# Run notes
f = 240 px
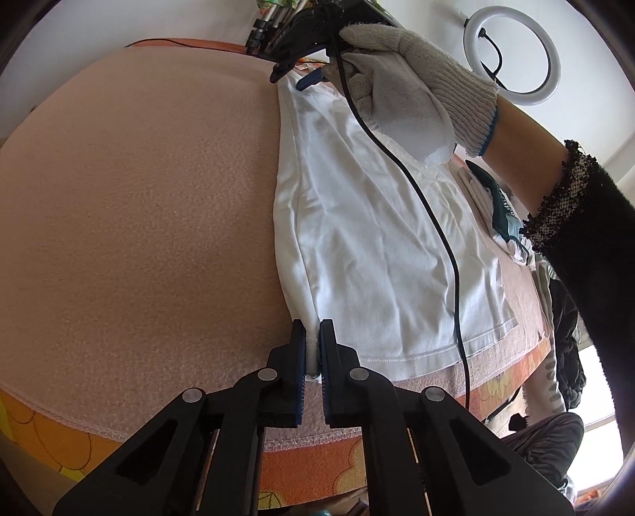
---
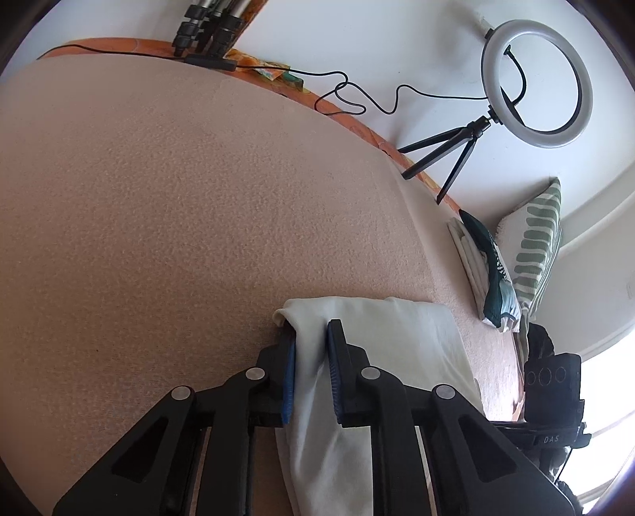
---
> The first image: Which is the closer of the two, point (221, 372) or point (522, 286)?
Point (221, 372) is closest.
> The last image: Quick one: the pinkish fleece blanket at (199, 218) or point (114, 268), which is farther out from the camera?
The pinkish fleece blanket at (199, 218), by depth.
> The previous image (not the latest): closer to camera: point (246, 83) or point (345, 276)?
Point (345, 276).
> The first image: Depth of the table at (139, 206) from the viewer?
Roughly 12.2 cm.
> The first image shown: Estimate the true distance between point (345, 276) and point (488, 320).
Around 21.2 cm, point to point.
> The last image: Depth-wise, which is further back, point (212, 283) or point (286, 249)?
Looks like point (286, 249).
